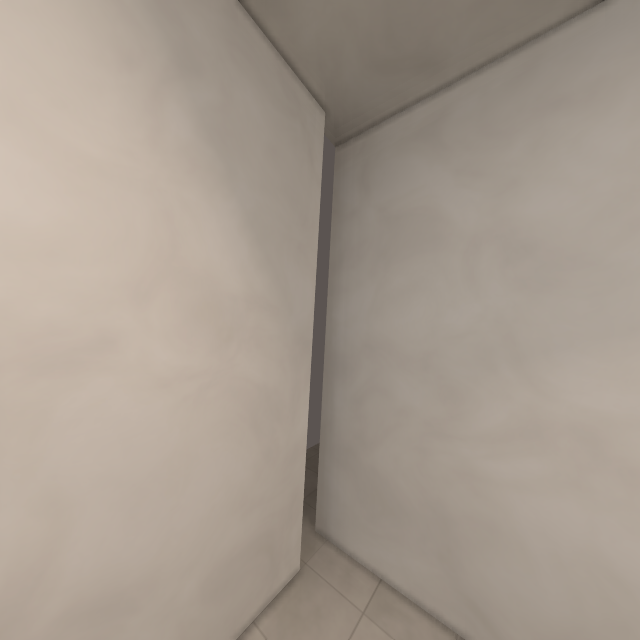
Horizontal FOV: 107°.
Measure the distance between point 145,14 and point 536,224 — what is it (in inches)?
60.59

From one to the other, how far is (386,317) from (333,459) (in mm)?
946

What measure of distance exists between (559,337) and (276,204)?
130.2 centimetres

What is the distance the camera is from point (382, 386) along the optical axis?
1.320m

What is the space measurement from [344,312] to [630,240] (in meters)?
1.176

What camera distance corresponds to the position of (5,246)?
1.691 ft

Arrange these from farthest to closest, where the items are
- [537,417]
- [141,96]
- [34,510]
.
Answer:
1. [537,417]
2. [141,96]
3. [34,510]

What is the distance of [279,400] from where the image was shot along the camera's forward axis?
1142 millimetres

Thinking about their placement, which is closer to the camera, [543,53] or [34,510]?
[34,510]

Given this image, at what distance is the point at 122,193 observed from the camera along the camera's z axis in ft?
2.205

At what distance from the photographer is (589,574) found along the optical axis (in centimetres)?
81.1

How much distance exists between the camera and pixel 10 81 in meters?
0.520

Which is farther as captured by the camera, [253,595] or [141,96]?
[253,595]

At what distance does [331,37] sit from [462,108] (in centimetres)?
70.7

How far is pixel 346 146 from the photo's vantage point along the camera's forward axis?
5.304 ft

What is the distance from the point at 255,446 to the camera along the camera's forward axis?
1034mm

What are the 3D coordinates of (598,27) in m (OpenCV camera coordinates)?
(1.073, -1.127, 0.907)

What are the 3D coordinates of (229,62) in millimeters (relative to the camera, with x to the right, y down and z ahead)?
(-357, -1016, 929)

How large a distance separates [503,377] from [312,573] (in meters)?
1.392

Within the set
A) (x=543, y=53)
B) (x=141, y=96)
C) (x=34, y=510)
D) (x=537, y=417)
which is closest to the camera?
(x=34, y=510)

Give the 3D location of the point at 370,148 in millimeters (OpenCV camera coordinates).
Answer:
(321, -1089, 1496)

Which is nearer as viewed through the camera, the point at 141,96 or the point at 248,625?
the point at 141,96

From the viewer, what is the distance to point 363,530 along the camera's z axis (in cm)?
131.9
